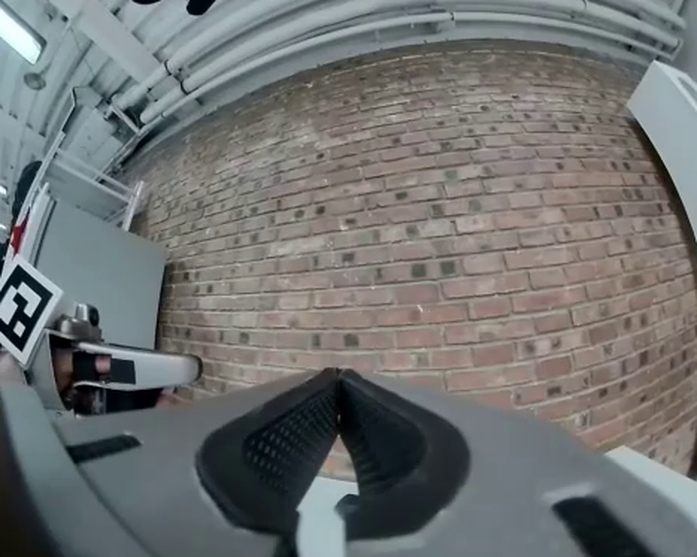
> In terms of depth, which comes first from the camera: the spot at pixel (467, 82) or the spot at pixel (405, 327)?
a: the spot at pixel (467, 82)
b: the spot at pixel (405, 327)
b
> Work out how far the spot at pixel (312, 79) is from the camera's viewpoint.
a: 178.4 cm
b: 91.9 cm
b
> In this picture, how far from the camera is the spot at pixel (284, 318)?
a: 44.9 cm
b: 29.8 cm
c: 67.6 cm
c
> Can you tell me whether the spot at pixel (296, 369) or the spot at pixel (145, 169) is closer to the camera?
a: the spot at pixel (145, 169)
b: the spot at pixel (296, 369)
b
